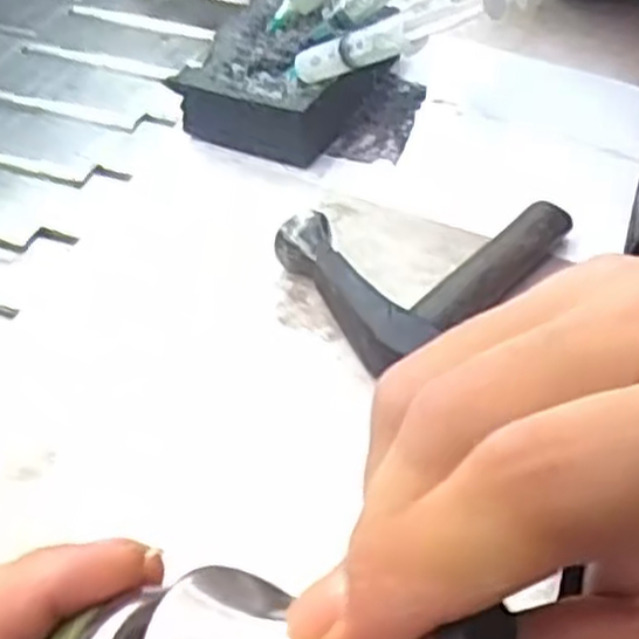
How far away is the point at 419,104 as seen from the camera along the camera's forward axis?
1.721 ft

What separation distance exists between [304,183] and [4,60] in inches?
12.91

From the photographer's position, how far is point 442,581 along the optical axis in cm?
13.3

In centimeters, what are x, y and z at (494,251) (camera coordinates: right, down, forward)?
(7.9, -3.1, 40.5)

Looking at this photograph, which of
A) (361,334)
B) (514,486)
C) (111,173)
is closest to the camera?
(514,486)

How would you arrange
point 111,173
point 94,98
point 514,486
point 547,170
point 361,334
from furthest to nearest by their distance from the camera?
point 94,98 → point 111,173 → point 547,170 → point 361,334 → point 514,486

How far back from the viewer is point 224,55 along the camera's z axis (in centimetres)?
49.8

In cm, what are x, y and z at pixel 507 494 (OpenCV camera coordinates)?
(2.7, 2.5, 12.9)

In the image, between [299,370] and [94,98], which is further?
[94,98]

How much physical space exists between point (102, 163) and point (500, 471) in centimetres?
50.0

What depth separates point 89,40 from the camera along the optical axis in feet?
2.319

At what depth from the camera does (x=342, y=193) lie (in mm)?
468

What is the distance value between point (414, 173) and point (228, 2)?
34.5cm

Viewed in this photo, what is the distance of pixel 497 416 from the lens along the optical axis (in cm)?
14.6

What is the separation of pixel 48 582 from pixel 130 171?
1.433 ft

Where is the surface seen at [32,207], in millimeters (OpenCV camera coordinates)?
(-172, -67, 555)

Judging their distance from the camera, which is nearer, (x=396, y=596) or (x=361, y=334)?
(x=396, y=596)

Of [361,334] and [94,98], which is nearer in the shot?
[361,334]

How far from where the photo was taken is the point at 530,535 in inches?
5.00

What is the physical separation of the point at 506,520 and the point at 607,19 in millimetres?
540

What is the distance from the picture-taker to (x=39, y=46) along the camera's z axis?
69.7 cm

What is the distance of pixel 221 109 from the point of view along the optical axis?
0.480 m
